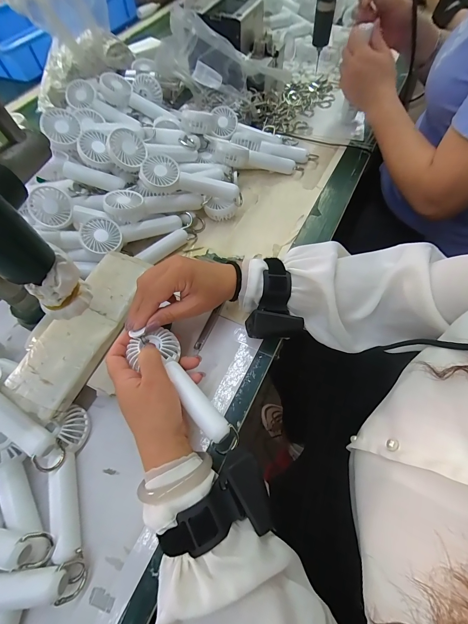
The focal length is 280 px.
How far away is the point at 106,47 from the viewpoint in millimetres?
673

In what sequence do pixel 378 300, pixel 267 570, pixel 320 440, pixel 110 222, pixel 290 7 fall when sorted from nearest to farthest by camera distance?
pixel 267 570 → pixel 378 300 → pixel 110 222 → pixel 320 440 → pixel 290 7

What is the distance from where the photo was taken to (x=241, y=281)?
0.335 m

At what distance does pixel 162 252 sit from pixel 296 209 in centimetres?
24.2

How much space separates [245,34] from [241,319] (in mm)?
597

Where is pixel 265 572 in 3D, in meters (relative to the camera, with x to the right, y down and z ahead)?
(0.026, 0.215, 0.229)

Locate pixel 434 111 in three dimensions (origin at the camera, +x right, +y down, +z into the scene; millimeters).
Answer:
(333, -333, 461)

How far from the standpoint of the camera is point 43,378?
305 mm

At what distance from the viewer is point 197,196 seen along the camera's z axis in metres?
0.445

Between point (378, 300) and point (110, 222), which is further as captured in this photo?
point (110, 222)

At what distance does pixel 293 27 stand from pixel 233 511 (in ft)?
3.437

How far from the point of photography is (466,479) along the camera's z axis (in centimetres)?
17.7

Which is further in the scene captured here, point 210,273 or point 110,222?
point 110,222

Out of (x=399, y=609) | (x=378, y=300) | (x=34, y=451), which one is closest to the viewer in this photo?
(x=399, y=609)

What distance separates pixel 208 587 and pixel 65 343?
10.72 inches

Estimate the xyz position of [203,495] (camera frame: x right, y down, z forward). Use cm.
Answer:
(-2.6, 16.0, 24.2)

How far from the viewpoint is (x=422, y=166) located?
43.5 cm

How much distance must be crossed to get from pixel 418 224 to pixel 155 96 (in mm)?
578

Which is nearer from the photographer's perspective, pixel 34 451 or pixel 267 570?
pixel 267 570

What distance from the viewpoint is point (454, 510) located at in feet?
0.593

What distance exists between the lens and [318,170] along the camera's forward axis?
1.740ft

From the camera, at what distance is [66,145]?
0.428m

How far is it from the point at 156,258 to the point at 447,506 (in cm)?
42.2
